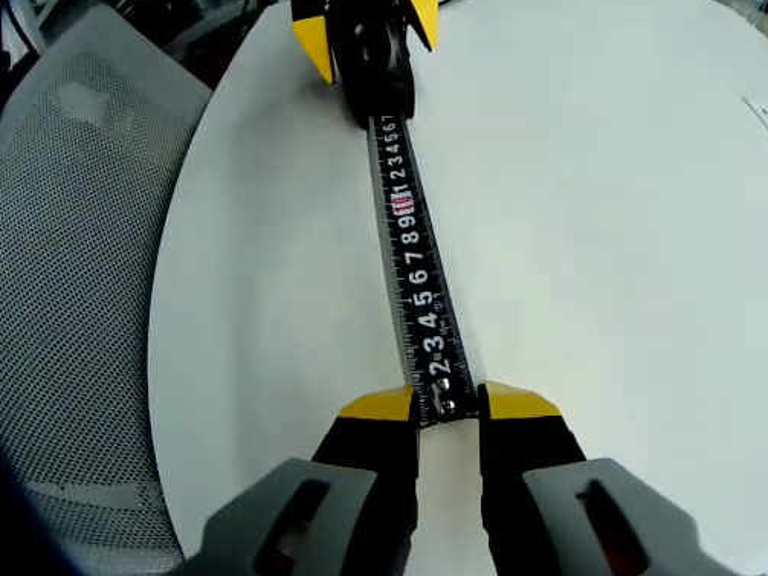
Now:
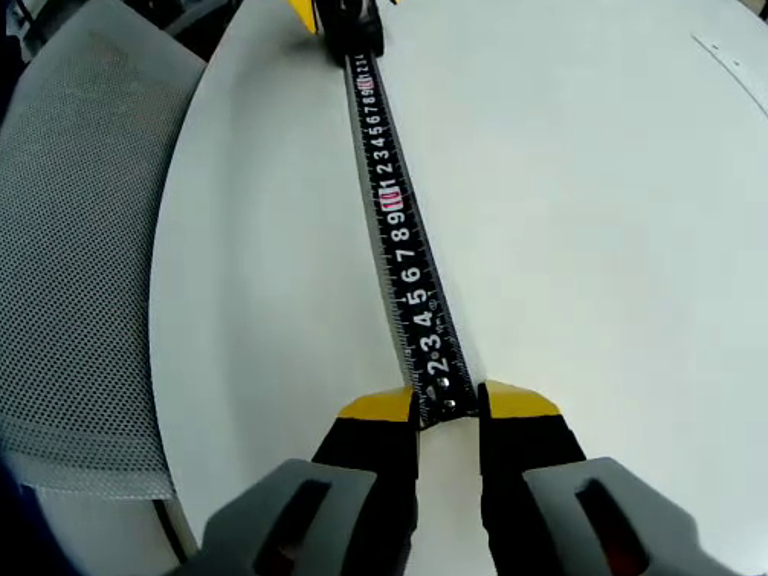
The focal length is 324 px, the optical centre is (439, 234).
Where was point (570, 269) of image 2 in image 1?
[614, 412]
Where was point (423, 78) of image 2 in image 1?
[462, 153]
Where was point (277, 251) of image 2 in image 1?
[288, 369]
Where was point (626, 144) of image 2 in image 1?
[684, 251]
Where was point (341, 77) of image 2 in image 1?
[363, 135]
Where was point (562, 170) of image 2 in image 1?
[619, 292]
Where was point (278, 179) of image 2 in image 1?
[287, 275]
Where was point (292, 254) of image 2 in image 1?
[306, 376]
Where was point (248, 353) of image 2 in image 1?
[261, 471]
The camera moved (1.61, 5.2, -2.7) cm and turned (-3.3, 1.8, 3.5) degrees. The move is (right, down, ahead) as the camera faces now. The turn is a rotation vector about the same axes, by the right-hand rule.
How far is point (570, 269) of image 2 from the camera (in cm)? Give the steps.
In image 1: (614, 412)
Lens distortion: too large to triangulate
Depth: about 14.9 cm
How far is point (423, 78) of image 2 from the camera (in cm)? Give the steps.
In image 1: (462, 153)
Lens distortion: too large to triangulate
Depth: about 21.5 cm
